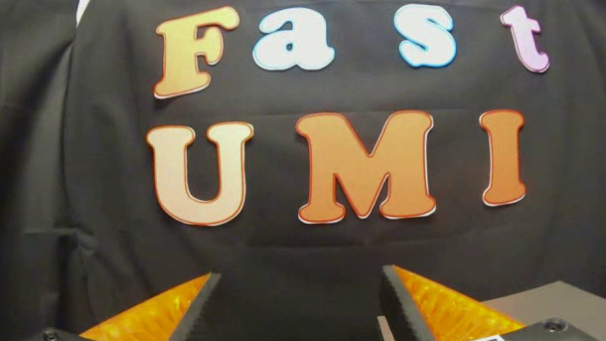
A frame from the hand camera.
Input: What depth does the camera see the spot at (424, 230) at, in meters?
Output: 0.82 m
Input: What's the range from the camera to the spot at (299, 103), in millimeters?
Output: 862 mm
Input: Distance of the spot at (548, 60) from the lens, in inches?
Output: 32 in
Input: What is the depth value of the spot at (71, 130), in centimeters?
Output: 83 cm
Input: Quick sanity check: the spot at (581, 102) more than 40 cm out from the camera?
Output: yes
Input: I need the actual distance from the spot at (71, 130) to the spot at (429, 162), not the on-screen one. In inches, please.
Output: 42 in
